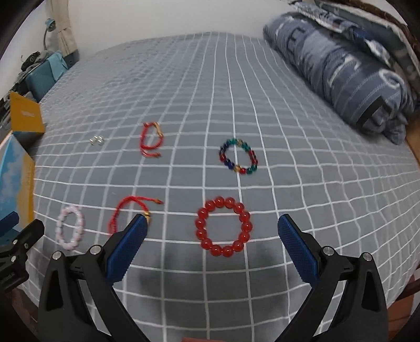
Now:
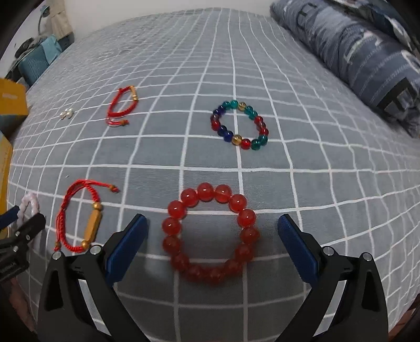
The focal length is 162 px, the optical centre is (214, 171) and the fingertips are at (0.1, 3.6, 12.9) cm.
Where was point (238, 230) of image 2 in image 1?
[240, 224]
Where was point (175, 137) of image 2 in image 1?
[196, 167]
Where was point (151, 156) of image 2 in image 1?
[181, 180]
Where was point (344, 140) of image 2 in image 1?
[316, 161]
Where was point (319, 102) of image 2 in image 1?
[299, 131]
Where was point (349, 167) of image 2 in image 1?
[317, 181]
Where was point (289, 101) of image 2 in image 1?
[275, 134]
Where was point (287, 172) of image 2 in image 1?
[269, 188]
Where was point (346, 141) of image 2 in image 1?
[317, 162]
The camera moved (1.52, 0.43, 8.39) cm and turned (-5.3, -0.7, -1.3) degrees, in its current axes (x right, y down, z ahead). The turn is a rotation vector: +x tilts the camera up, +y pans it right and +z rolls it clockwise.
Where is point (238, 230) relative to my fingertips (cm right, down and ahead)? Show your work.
Match in image 1: (240, 224)
Lens distortion: small
Without the rotation = (240, 224) rotated by (5.3, 0.7, 1.3) degrees = (240, 209)
Disparity in y = 209 - 230 = -21 px
Pixels from centre = 209 - 171 = 38 px
Depth = (focal length * move down - pixels from centre * move ahead) / disparity = (162 * 0.43 - 38 * 8.39) / (-21) = (69.66 - 318.82) / (-21) = -249.16 / (-21) = 11.9 cm
Right of the camera: about 1.9 cm
Down from the camera: about 4.6 cm
From the fingertips = (right, down, depth) - fingertips = (1.9, 4.6, 11.9) - (0.1, 3.6, 12.9) = (1.8, 1.0, -1.0) cm
Would closing now pinch that exact spot? yes
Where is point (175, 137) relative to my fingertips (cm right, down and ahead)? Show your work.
Match in image 1: (196, 167)
Lens distortion: too large to triangulate
Depth by eye: about 15.1 cm
Right of the camera: about -3.8 cm
Down from the camera: about -3.2 cm
From the fingertips = (right, down, depth) - fingertips = (-3.8, -3.2, 15.1) - (0.1, 3.6, 12.9) = (-3.9, -6.8, 2.2) cm
Would closing now pinch that exact spot? no
